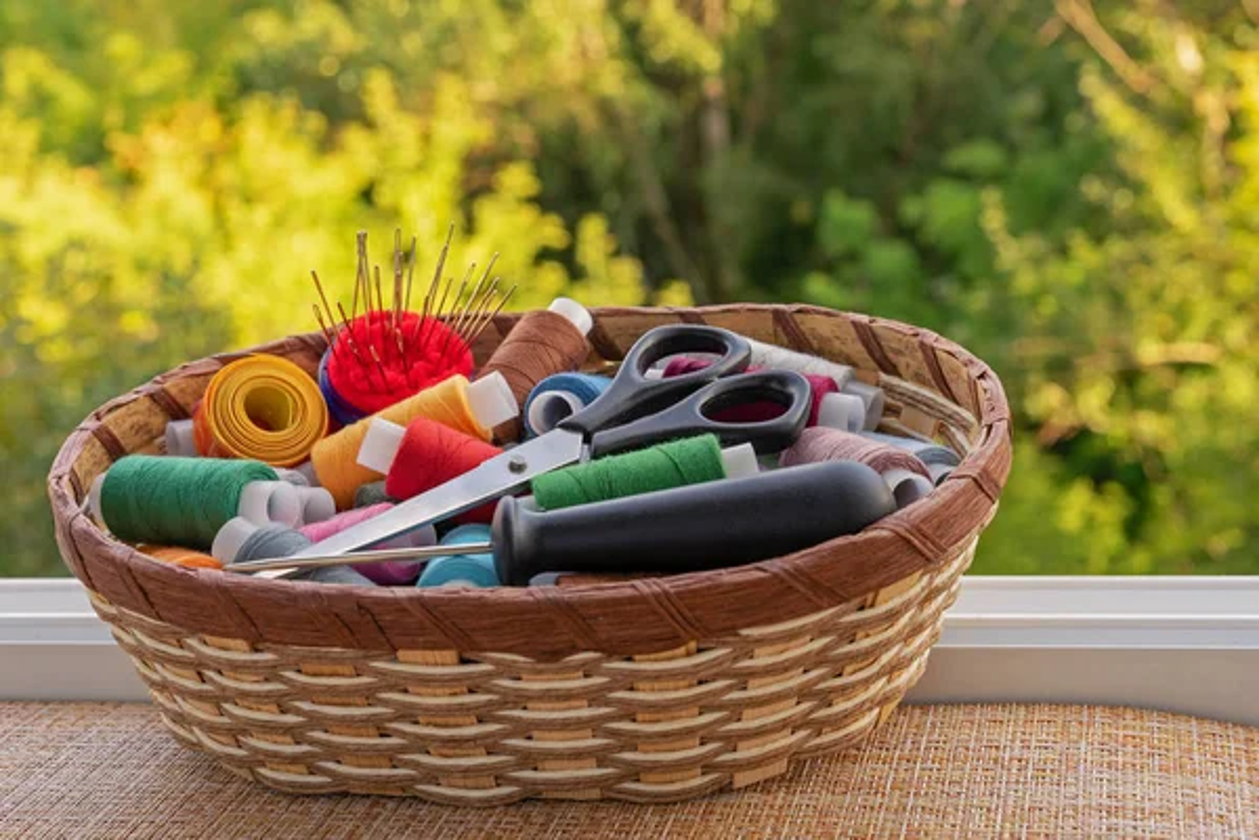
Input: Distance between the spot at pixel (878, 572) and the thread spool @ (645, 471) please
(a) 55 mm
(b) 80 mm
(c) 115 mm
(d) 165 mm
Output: (b)
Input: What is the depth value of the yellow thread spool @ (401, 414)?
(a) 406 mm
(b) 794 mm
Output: (b)
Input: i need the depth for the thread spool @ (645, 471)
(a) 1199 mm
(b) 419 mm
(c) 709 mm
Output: (c)
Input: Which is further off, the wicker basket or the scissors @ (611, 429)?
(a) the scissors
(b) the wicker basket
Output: (a)
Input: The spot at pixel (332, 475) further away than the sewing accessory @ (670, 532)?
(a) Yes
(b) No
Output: (a)
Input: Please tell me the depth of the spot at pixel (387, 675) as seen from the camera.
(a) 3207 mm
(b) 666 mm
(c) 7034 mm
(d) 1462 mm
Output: (b)
